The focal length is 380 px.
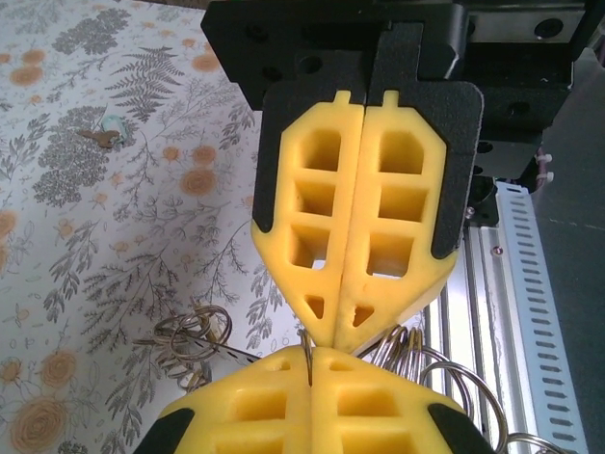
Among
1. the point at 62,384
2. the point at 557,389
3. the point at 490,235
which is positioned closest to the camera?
the point at 62,384

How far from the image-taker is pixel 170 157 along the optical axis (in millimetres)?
443

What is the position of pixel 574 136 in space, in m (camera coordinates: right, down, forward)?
(0.370, -0.123, 0.503)

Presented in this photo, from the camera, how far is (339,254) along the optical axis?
91mm

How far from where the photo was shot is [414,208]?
0.09 m

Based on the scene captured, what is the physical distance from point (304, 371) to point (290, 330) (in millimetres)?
276

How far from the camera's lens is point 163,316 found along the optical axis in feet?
1.13

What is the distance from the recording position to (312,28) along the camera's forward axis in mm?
97

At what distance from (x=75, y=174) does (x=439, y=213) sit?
0.45 meters

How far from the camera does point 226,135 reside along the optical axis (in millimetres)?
467

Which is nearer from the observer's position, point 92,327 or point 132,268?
point 92,327

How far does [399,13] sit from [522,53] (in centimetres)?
3.9

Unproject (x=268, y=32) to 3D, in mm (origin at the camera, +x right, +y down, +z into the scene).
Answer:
(-9, -53, 102)

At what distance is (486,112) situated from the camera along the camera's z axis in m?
0.12

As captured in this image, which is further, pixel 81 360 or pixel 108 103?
pixel 108 103

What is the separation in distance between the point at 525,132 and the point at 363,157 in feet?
0.21

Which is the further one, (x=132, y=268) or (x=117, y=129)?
(x=117, y=129)

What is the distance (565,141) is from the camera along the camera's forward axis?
498mm

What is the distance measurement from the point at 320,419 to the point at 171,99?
509 mm

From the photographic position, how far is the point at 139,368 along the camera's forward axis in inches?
12.57

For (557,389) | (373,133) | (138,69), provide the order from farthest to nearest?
(138,69) → (557,389) → (373,133)

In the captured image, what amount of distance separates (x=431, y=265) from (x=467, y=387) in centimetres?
29.8

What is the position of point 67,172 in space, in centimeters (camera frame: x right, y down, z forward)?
(-26.6, -6.2, 42.3)
